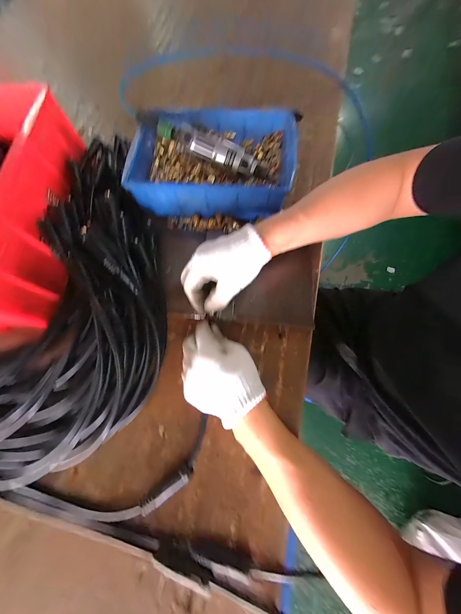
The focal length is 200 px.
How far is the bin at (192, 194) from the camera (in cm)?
39.5
